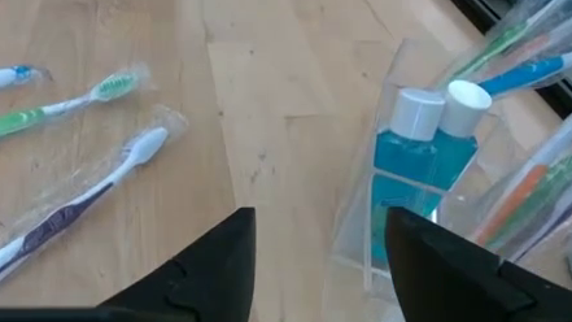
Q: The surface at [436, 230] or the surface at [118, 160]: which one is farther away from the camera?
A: surface at [118, 160]
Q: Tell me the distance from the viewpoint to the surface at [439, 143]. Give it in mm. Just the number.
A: 211
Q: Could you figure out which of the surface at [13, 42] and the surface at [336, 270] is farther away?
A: surface at [13, 42]
